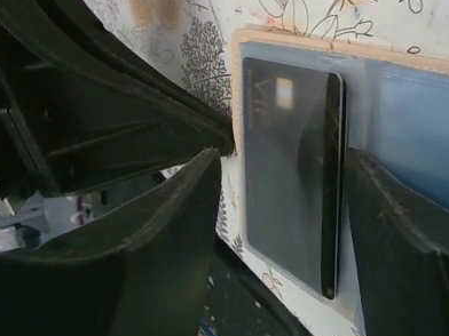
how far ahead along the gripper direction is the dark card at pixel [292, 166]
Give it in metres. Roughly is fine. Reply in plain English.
Ignoring sideways offset, the dark card at pixel [292, 166] is ahead of the fingertips along the approach axis by 0.01 m.
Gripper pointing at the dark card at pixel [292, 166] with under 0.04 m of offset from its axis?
Yep
